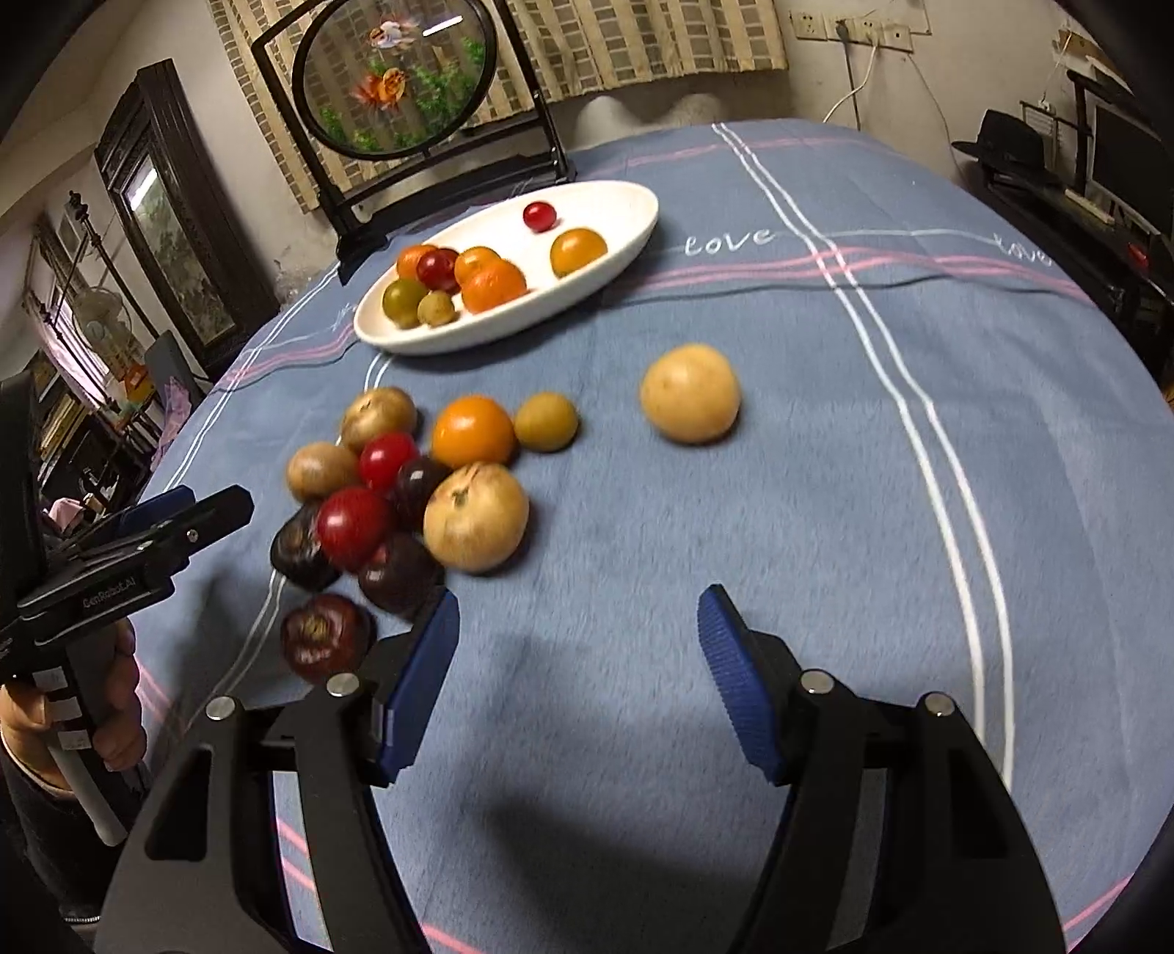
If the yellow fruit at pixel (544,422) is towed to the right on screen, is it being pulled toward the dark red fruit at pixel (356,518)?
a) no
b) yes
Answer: a) no
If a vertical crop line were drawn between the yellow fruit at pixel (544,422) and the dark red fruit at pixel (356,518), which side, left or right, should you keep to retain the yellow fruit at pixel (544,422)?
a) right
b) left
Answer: a) right
